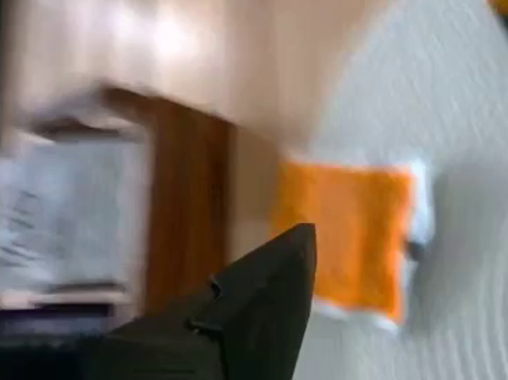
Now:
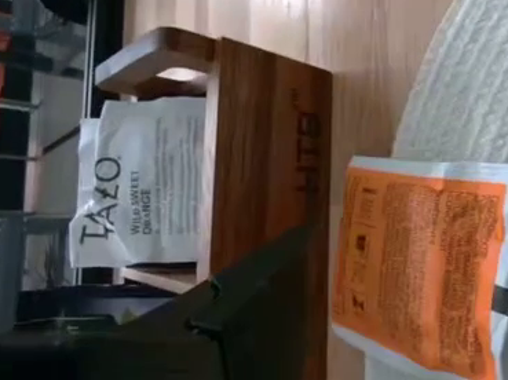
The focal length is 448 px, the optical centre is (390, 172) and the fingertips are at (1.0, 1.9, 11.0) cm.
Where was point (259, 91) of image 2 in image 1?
[181, 139]
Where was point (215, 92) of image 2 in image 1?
[148, 140]
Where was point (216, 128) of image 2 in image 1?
[153, 170]
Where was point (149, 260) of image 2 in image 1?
[70, 282]
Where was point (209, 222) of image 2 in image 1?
[143, 245]
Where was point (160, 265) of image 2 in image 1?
[80, 285]
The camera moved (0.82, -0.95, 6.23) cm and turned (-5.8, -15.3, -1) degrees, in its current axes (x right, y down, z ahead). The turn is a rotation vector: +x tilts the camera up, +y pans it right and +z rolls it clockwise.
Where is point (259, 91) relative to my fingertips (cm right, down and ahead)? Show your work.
In image 1: (181, 139)
Lens distortion: small
Without the rotation = (181, 139) rotated by (5.8, 15.3, 1) degrees = (313, 95)
Disparity in x = 313 − 259 = 54 px
Pixels from centre = 313 − 390 = -77 px
Depth = (focal length × move right − pixels from centre × move ahead) ÷ disparity = (448 × 0.82 − (-77) × 6.23) ÷ 54 = (367.36 − (-479.71)) ÷ 54 = 847.07 ÷ 54 = 15.7 cm
Right of the camera = (x − centre x) × depth ÷ focal length = (259 − 390) × 15.7 ÷ 448 = -4.6 cm
Down from the camera = (y − centre y) × depth ÷ focal length = (91 − 172) × 15.7 ÷ 448 = -2.8 cm
From the fingertips = (right, down, depth) − fingertips = (-4.6, -2.8, 15.7) − (1.0, 1.9, 11.0) = (-5.6, -4.7, 4.7) cm
If I closed now, would that point be between the fingertips? no
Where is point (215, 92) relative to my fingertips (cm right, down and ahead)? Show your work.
In image 1: (148, 140)
Lens distortion: small
Without the rotation = (148, 140) rotated by (5.8, 15.3, 1) degrees = (285, 96)
Disparity in x = 285 − 215 = 70 px
Pixels from centre = 285 − 390 = -105 px
Depth = (focal length × move right − pixels from centre × move ahead) ÷ disparity = (448 × 0.82 − (-105) × 6.23) ÷ 70 = (367.36 − (-654.15)) ÷ 70 = 1021.51 ÷ 70 = 14.6 cm
Right of the camera = (x − centre x) × depth ÷ focal length = (215 − 390) × 14.6 ÷ 448 = -5.7 cm
Down from the camera = (y − centre y) × depth ÷ focal length = (92 − 172) × 14.6 ÷ 448 = -2.6 cm
From the fingertips = (right, down, depth) − fingertips = (-5.7, -2.6, 14.6) − (1.0, 1.9, 11.0) = (-6.7, -4.5, 3.6) cm
If I closed now, would that point be between the fingertips? no
